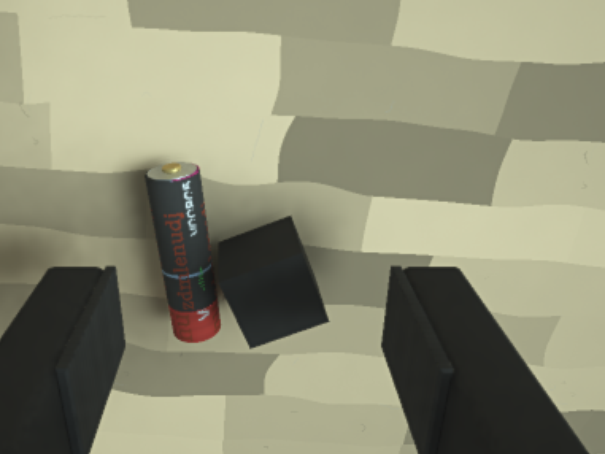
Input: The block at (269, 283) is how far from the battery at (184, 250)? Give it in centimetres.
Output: 2.4 cm.
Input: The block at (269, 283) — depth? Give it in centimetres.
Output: 13.5 cm.
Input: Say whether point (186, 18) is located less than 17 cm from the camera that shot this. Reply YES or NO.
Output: YES.
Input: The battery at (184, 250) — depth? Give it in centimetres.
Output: 13.7 cm.
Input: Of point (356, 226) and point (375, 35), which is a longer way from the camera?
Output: Point (356, 226).
